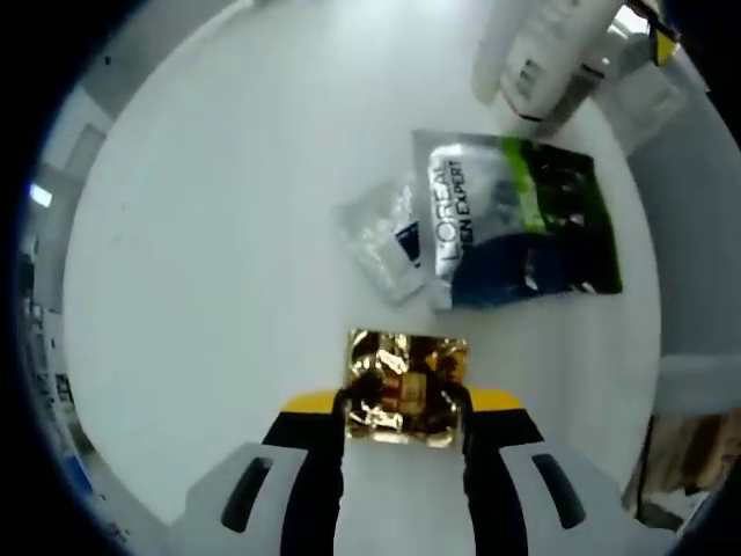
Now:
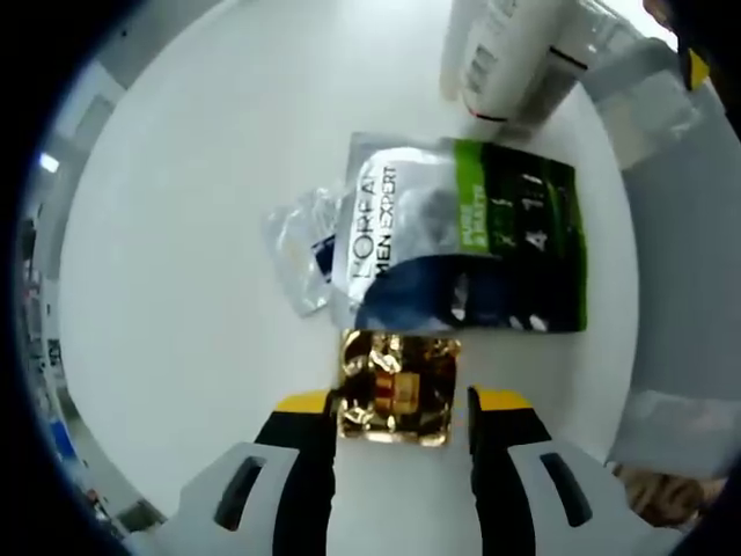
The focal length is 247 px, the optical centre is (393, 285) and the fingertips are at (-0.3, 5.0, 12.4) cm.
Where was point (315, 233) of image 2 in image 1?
[396, 222]
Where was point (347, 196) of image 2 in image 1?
[422, 187]
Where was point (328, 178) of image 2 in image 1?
[398, 172]
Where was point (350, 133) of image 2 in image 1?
[409, 132]
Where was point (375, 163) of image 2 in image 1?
[441, 158]
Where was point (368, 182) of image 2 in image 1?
[438, 174]
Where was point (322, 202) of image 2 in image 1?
[396, 193]
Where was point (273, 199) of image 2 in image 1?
[343, 193]
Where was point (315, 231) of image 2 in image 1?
[395, 220]
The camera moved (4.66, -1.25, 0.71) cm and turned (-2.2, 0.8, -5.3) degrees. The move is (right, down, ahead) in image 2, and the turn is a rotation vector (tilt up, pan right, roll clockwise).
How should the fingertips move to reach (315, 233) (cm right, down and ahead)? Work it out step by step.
In image 1: (396, 222)
Lens distortion: small
With the camera's turn undone = (396, 222) rotated by (2.2, -0.8, 5.3) degrees = (399, 212)
Shift in x = 399 − 315 = 84 px
Pixels from centre = 399 − 393 = 6 px
Depth = (focal length × move right − pixels from centre × move ahead) / shift = (247 × 4.66 − 6 × 0.71) / 84 = (1151.02 − 4.26) / 84 = 1146.76 / 84 = 13.7 cm
Right of the camera ≈ -4.5 cm
Down from the camera ≈ -3.0 cm
From the fingertips = (right, down, depth) − fingertips = (-4.5, -3.0, 13.7) − (-0.3, 5.0, 12.4) = (-4.2, -8.0, 1.3) cm
Between the fingers? no
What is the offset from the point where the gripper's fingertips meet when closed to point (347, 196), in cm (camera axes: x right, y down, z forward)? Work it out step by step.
In image 1: (422, 187)
Lens distortion: small
With the camera's turn undone = (422, 187) rotated by (2.2, -0.8, 5.3) degrees = (428, 179)
Shift in x = 428 − 347 = 81 px
Pixels from centre = 428 − 393 = 35 px
Depth = (focal length × move right − pixels from centre × move ahead) / shift = (247 × 4.66 − 35 × 0.71) / 81 = (1151.02 − 24.85) / 81 = 1126.17 / 81 = 13.9 cm
Right of the camera ≈ -2.7 cm
Down from the camera ≈ -5.4 cm
From the fingertips = (right, down, depth) − fingertips = (-2.7, -5.4, 13.9) − (-0.3, 5.0, 12.4) = (-2.4, -10.4, 1.5) cm
Between the fingers? no
